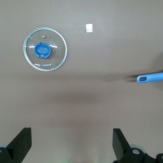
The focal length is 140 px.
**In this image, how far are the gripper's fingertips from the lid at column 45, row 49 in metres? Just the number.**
0.41

